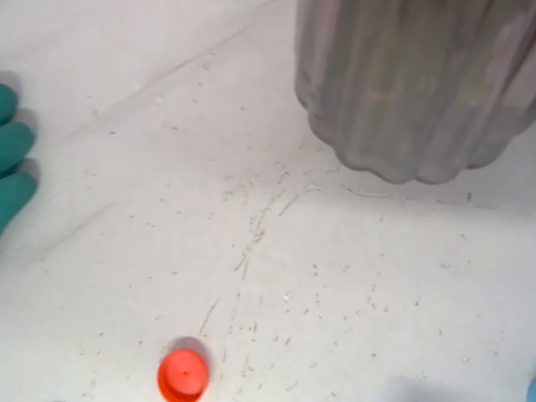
**Question:** With the gripper fingers opening to 1 centimetre, is the loose red cap at (182, 378) narrow enough to fit between them? Return JSON.
**Answer:** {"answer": false}

**Question:** Judging by the image, which way, down or up, should the loose red cap at (182, 378) go to reach the ribbed vase? Return JSON.
**Answer:** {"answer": "up"}

**Question:** Which way along the image's horizontal axis does the loose red cap at (182, 378) need to go to meet the ribbed vase? Reply with left or right. Return JSON.
**Answer:** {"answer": "right"}

**Question:** If someone dragged the loose red cap at (182, 378) to the ribbed vase, would that drag bring the object closer to the camera or farther from it? Return JSON.
**Answer:** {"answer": "closer"}

